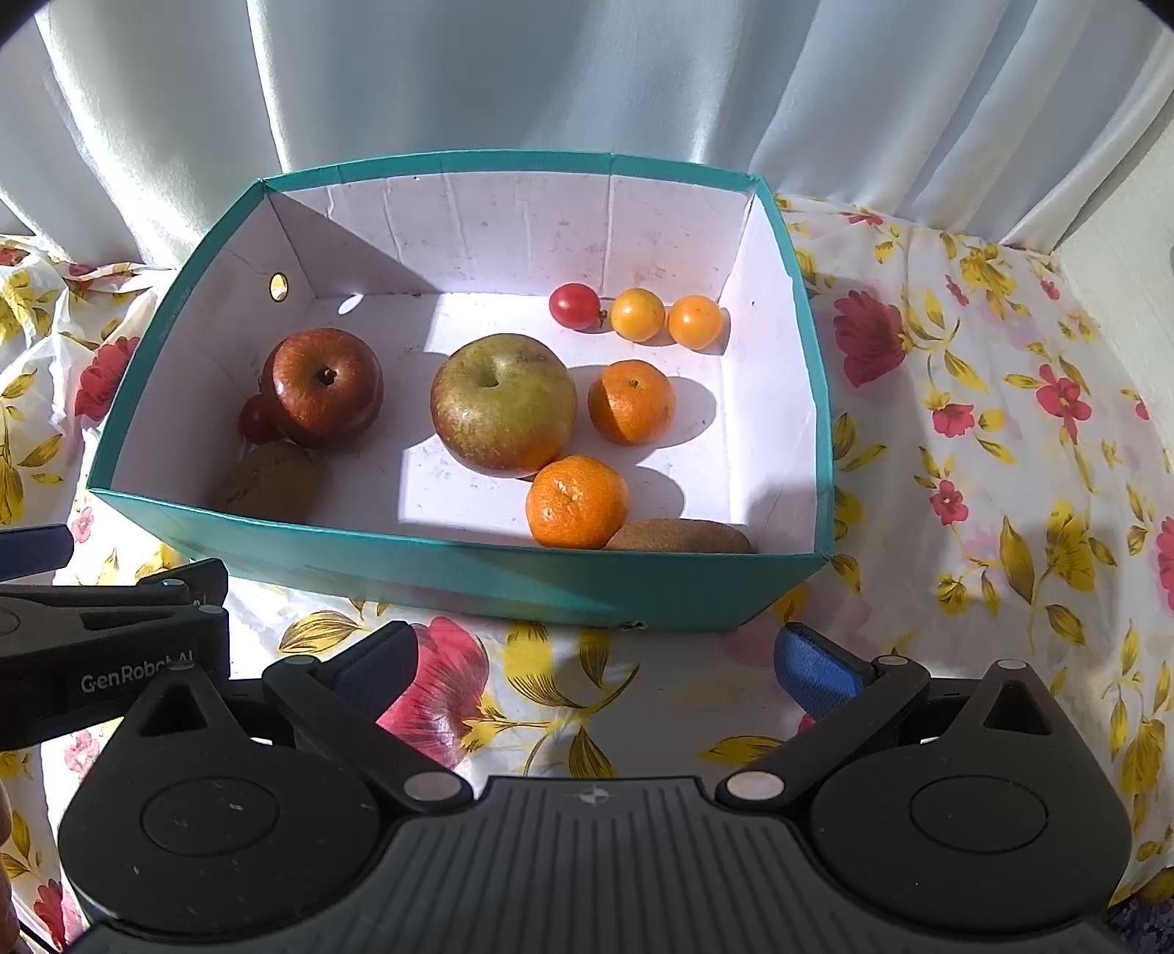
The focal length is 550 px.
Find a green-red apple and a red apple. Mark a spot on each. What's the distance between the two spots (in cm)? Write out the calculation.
Green-red apple: at (502, 400), depth ≈ 23.0 cm
Red apple: at (326, 396), depth ≈ 24.3 cm
Offset in the image plane ≈ 9.2 cm
Depth offset = 24.3 − 23.0 = 1.3 cm
Distance = √(offset in the image plane² + depth offset²) = √(9.2² + 1.3²) = 9.3 cm
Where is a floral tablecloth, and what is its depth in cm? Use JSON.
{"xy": [990, 440], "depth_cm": 30.1}
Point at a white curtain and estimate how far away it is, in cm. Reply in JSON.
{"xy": [587, 73], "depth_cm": 28.1}
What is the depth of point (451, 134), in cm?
30.8
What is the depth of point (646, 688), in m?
0.238
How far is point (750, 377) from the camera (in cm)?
26.7
